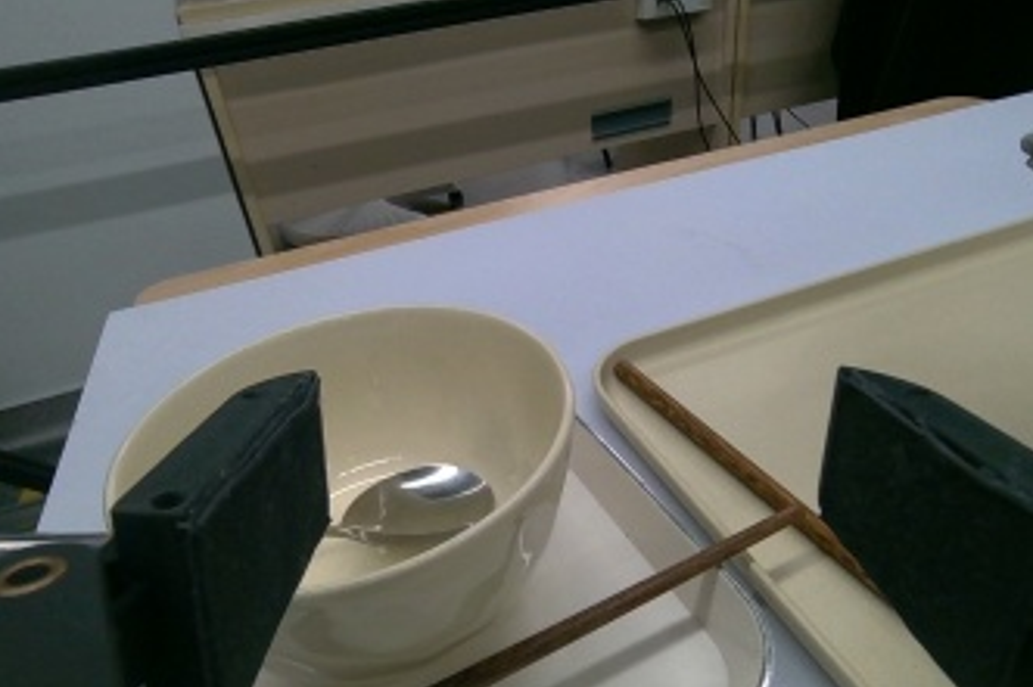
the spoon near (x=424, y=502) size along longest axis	1.7 in
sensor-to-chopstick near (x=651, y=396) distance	10.7 in
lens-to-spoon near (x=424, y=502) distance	8.0 in
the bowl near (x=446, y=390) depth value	9.0 in
